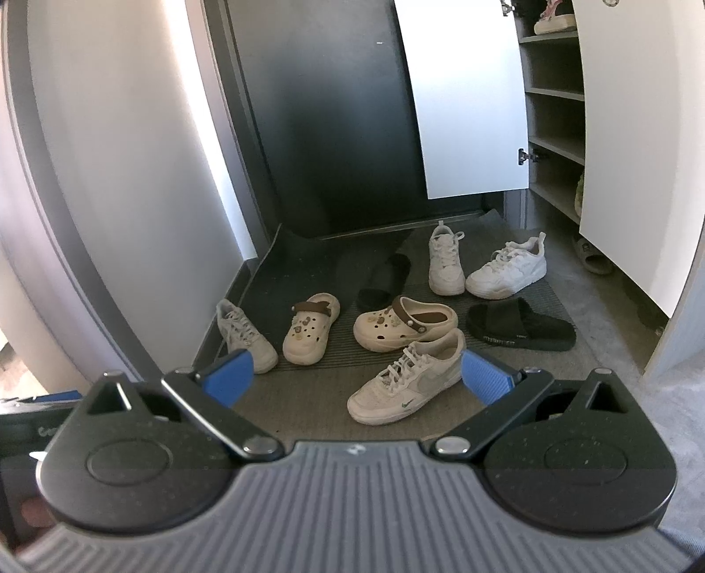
**Checking: how far is pixel <267, 403> from my camera right now (centimetres)? Leave out the unit.**
71.1

**From this vantage point, how far off is the doormat located at <308, 396> (centimetres)? Leave out the unit.**
71.2

**Work out how far pixel <267, 403> is from the doormat located at <308, 396>. Give it in centimetres. Leave out the unit.**
10.2

**Find the real distance, not the image one, between pixel <587, 354> and pixel <612, 293>. Give it in centimetres. Leave out the unit.**
27.9

**Tell me how far it is between pixel <153, 60> and pixel <531, 107>. Give it in centimetres. Leave out the unit.**
120.4

